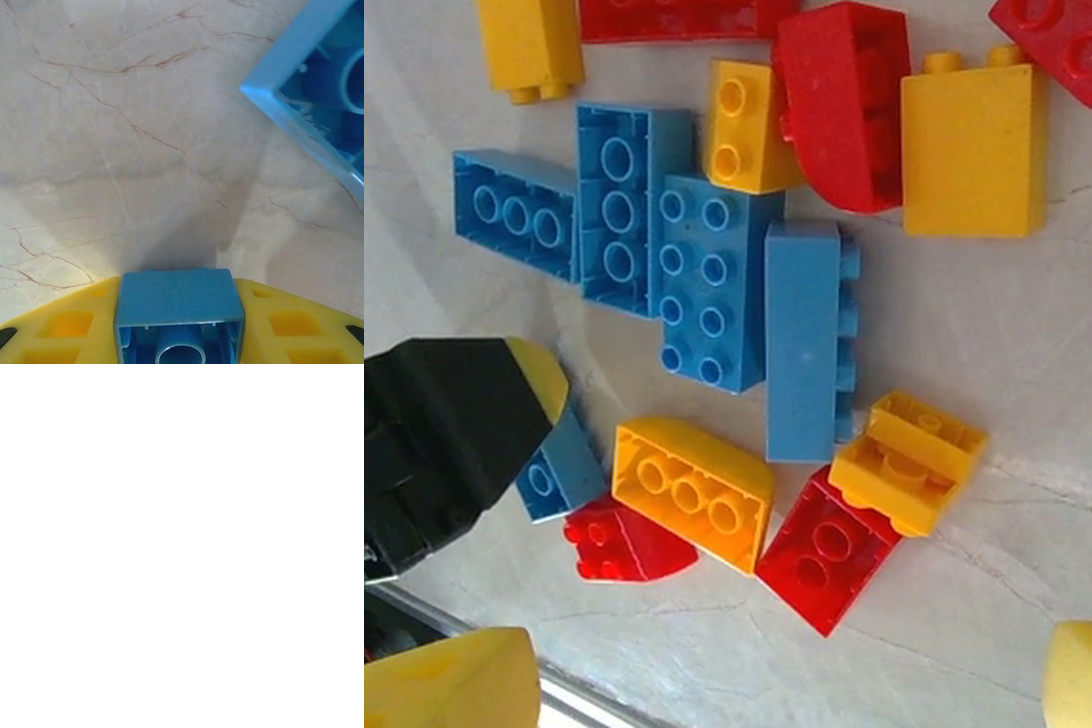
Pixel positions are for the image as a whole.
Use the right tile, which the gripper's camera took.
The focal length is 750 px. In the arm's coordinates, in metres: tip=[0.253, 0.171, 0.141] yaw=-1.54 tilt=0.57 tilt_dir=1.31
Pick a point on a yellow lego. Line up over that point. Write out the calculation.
Yellow lego: pixel (690, 490)
Spot straight below the gripper: (1045, 386)
Gap right in the picture ~ -0.113 m
Gap up in the picture ~ -0.054 m
Picture right, in the arm's axes = (cos(yaw), sin(yaw)) = (cos(-1.54), sin(-1.54)) = (0.031, -1.000)
Picture up, in the arm's axes = (-sin(yaw), cos(yaw)) = (1.000, 0.031)
Move = gap right * picture right + gap up * picture up = -0.113 * (0.031, -1.000) + (-0.054) * (1.000, 0.031) = (-0.058, 0.111) m
New position = tip + move = (0.253, 0.171) + (-0.058, 0.111) = (0.195, 0.282) m
Distance to move = sqrt((-0.058)**2 + 0.111**2) = 0.125 m
Lined up already (within 0.02 m)? 0.125 >= 0.02, so no
